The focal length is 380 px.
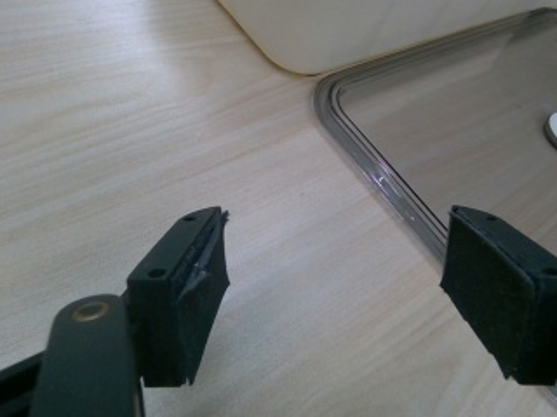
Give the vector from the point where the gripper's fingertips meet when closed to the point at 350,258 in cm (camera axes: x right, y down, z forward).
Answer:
(1.5, 1.4, 4.8)

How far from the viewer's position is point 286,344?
0.452ft

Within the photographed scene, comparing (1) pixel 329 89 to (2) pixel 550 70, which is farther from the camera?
(2) pixel 550 70

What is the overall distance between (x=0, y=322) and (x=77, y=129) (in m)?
0.08

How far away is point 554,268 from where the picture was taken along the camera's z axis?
6.6 cm

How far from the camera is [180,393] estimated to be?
0.12 meters

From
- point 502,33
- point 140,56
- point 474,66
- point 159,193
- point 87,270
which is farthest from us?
point 502,33

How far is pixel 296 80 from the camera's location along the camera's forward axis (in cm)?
20.9

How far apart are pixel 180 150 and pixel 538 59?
0.28 meters

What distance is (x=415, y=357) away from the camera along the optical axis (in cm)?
14.4

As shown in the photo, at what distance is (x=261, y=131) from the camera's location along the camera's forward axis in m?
0.19

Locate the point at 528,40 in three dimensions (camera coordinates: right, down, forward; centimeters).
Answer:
(20.4, -13.7, 29.5)

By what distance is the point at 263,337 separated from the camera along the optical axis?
0.452 feet

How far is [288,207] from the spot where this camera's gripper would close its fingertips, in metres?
0.06

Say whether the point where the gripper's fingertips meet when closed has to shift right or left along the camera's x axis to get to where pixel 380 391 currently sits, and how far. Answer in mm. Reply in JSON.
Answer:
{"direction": "right", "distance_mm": 21}

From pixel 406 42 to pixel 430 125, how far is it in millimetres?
60

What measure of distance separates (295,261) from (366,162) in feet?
0.22

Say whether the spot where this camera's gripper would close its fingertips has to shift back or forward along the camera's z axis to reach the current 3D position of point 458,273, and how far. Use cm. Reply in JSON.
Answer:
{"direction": "back", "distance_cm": 2.2}

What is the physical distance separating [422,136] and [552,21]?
0.785 ft

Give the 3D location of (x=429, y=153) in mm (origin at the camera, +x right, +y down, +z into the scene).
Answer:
(82, -30, 202)

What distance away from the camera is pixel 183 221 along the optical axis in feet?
0.30

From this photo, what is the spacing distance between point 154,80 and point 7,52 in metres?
0.07

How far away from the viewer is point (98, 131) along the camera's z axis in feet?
0.55

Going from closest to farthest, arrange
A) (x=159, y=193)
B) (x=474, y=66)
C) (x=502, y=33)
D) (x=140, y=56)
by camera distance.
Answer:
(x=159, y=193), (x=140, y=56), (x=474, y=66), (x=502, y=33)

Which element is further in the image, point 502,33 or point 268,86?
point 502,33

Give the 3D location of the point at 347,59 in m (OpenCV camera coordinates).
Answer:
(0.039, -0.085, 0.213)

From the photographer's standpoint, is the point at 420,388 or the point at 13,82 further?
the point at 13,82
